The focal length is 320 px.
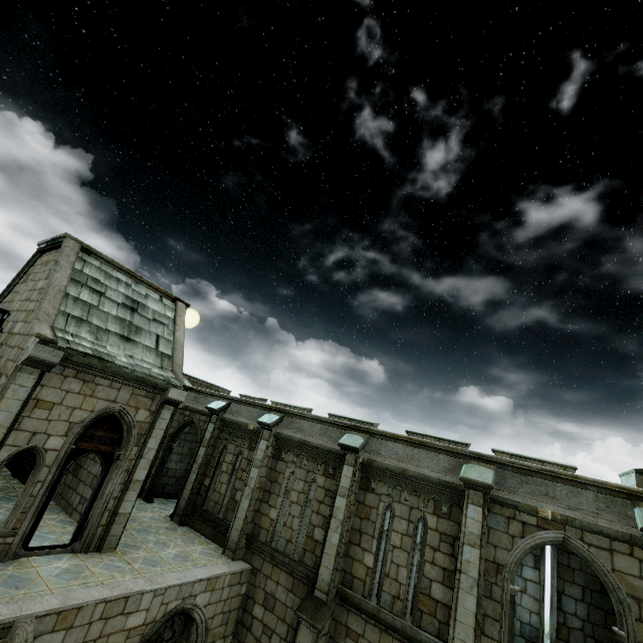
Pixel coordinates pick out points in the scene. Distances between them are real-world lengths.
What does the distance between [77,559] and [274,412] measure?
22.6 feet

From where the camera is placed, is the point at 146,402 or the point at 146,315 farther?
the point at 146,315

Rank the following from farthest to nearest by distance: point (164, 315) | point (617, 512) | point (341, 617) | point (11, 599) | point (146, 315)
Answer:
point (164, 315), point (146, 315), point (341, 617), point (617, 512), point (11, 599)

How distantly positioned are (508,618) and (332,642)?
4.73 meters

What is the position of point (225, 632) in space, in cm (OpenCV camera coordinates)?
(-297, 963, 995)

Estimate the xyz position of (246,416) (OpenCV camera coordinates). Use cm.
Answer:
(-320, 407, 1377)

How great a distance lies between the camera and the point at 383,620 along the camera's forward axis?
329 inches

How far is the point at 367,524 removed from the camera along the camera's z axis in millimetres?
9672

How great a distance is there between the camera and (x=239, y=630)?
10148 mm

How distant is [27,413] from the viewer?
25.3ft

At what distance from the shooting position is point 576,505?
7543 mm

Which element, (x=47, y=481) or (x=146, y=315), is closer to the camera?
(x=47, y=481)

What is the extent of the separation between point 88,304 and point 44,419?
338cm

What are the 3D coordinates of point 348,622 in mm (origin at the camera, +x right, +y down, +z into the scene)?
(729, 8241, 8805)

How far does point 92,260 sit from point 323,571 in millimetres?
12043

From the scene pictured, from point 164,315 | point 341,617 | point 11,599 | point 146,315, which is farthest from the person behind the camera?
point 164,315

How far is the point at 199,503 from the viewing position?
1312cm

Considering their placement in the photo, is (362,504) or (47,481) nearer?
(47,481)

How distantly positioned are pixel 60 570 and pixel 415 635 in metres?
8.74

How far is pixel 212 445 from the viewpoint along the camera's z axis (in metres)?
13.8

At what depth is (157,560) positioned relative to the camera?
9492mm

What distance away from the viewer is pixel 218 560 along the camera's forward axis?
10648mm

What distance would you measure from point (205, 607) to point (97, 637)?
3074 mm
